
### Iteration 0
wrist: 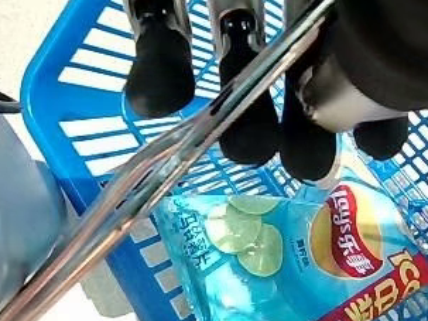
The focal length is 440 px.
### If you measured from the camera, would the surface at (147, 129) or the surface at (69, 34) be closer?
The surface at (69, 34)

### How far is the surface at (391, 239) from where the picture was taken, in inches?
Approximately 11.0 inches

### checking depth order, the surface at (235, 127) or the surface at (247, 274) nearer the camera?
The surface at (235, 127)

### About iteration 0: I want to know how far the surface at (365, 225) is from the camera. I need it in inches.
Approximately 10.8 inches

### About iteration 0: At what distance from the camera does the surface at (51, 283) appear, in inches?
Approximately 5.3 inches


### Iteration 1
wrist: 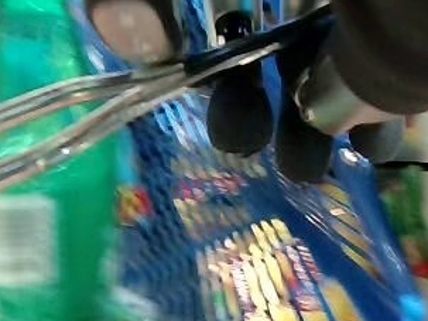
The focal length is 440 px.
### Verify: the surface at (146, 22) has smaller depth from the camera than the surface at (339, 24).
No

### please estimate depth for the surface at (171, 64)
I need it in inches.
Approximately 4.6 inches

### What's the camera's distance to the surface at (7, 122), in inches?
Approximately 4.5 inches

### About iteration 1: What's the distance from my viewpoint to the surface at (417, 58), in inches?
Approximately 2.6 inches

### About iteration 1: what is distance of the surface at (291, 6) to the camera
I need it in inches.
Approximately 4.9 inches

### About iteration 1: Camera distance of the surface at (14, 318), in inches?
Approximately 6.4 inches

